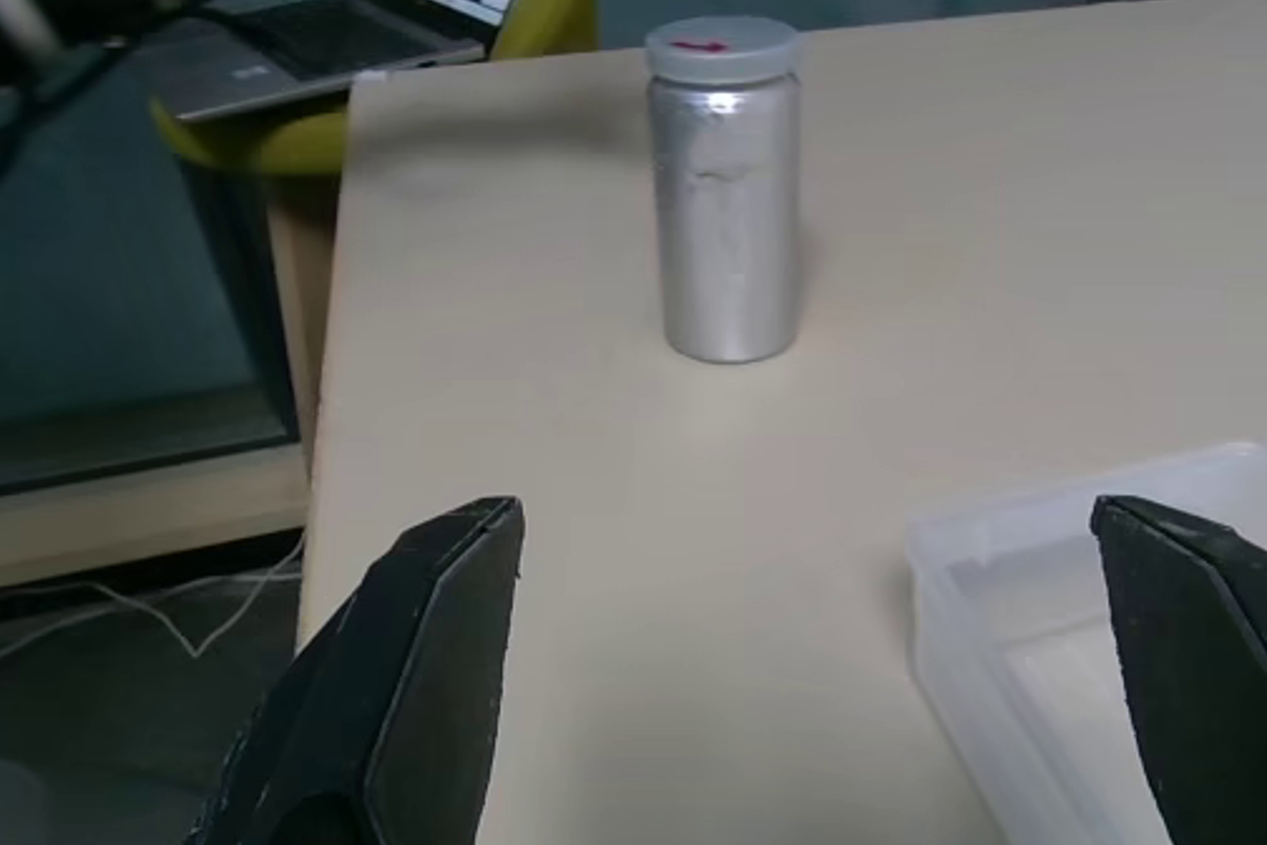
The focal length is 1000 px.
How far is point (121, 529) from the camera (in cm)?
139.9
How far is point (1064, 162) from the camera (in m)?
0.542
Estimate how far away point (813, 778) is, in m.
0.218
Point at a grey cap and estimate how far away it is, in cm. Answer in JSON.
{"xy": [725, 49], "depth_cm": 32.5}
